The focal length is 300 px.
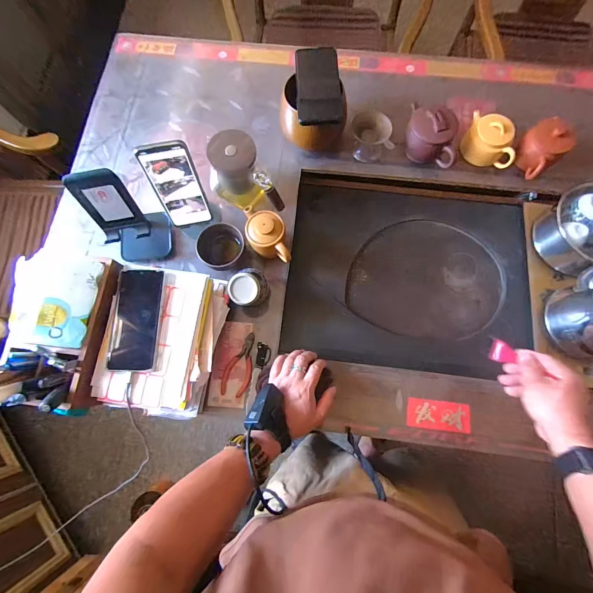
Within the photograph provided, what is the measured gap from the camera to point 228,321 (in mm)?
553

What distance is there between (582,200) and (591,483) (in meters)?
0.498

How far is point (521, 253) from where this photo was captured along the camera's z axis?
633 mm

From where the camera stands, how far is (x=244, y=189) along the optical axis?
1.899ft

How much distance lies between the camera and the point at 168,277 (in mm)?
509

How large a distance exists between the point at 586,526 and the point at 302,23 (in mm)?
1712

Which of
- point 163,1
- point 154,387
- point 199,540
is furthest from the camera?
point 163,1

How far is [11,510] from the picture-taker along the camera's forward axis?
103.9cm

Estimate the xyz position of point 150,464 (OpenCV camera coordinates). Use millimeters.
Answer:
(-579, 664, 1206)

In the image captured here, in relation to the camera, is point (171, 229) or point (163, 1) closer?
point (171, 229)

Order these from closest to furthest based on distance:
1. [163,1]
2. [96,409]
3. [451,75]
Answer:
1. [451,75]
2. [96,409]
3. [163,1]

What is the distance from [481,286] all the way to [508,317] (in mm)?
76

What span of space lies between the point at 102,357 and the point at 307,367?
0.331 meters

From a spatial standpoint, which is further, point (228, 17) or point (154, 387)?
point (228, 17)

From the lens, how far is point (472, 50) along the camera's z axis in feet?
4.115

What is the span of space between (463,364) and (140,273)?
0.609 meters

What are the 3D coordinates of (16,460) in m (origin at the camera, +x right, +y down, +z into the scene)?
(-1.053, 0.618, 1.144)

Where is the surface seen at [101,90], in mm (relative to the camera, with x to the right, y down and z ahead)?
(-457, -483, 713)

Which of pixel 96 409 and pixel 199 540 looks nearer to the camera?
pixel 199 540

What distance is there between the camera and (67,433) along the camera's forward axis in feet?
4.131

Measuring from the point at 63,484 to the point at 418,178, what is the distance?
1.645 meters

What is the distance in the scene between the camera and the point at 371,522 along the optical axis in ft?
1.018

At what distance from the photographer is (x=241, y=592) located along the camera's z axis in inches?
9.33
